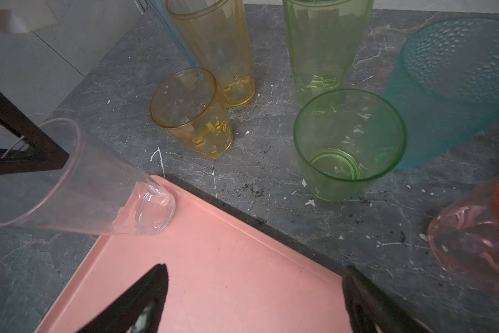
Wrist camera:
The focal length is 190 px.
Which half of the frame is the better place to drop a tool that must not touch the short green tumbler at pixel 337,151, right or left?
left
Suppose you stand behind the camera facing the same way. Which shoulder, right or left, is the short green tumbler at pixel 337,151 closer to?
right
